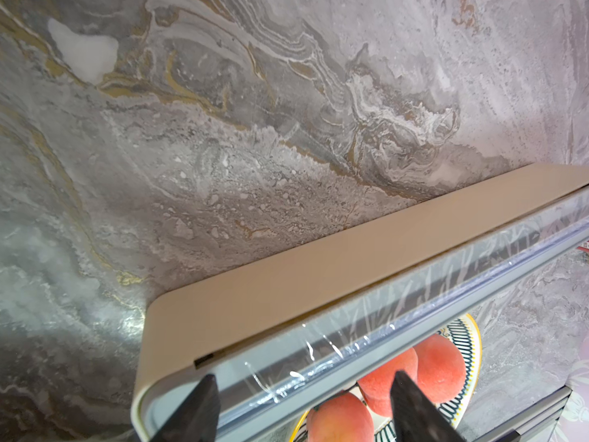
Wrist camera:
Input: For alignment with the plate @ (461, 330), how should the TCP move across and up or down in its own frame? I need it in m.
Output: 0.137 m to the right / 0.095 m down.
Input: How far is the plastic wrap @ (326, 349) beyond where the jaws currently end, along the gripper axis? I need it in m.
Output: Approx. 0.023 m.
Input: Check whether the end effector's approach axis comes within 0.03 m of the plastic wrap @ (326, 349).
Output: Yes.
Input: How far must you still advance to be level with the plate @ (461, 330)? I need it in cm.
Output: Approx. 11.6 cm.
